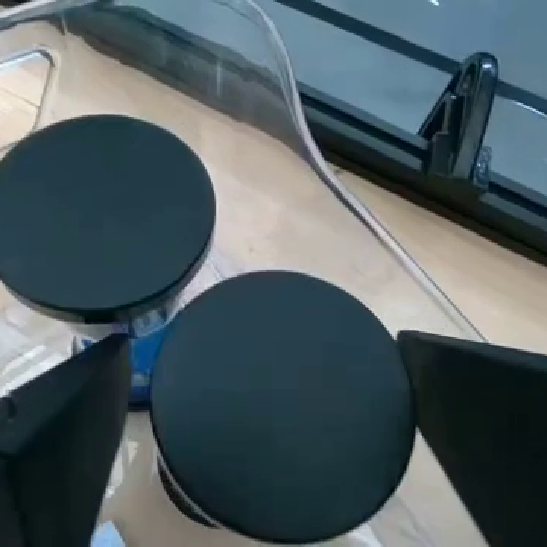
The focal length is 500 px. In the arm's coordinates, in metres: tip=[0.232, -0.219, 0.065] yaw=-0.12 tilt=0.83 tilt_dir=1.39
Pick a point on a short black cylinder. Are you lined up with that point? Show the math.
Short black cylinder: at (280, 398)
Going straight down, the gripper lands at: (270, 356)
Offset right in the image ≈ -0.002 m
Offset up in the image ≈ -0.013 m
Image right, in the arm's axes = (cos(yaw), sin(yaw)) = (cos(-0.12), sin(-0.12)) = (0.993, -0.120)
Image up, in the arm's axes = (-sin(yaw), cos(yaw)) = (0.120, 0.993)
Move = offset right · image right + offset up · image up = -0.002 · (0.993, -0.120) + (-0.013) · (0.120, 0.993) = (-0.004, -0.013) m
New position = tip + move = (0.232, -0.219) + (-0.004, -0.013) = (0.228, -0.232) m
Length of the move = √((-0.004)² + (-0.013)²) = 0.014 m
Lined up (within 0.02 m)? 0.014 < 0.02, so yes
